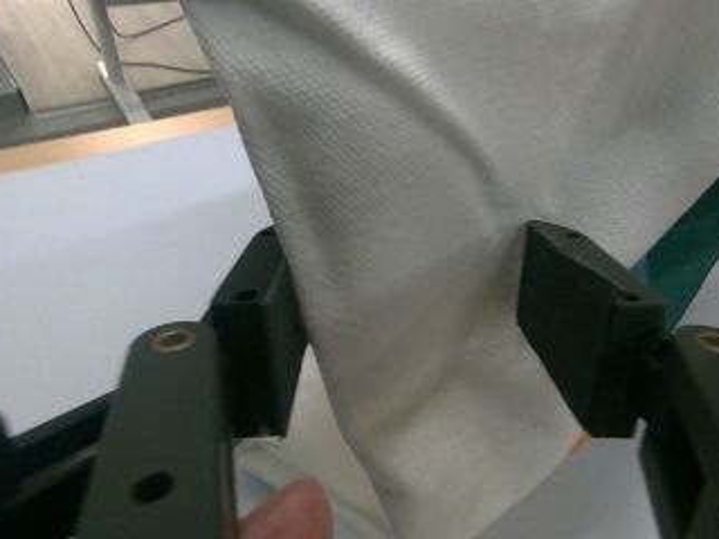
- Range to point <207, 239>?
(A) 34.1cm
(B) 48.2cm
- A
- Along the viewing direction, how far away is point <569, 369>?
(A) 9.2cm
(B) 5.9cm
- A
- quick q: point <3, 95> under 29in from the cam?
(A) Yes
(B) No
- B
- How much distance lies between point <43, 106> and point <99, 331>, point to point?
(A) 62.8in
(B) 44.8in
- A
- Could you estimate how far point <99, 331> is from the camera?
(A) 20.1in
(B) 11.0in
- B
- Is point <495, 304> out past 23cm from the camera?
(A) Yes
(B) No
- B
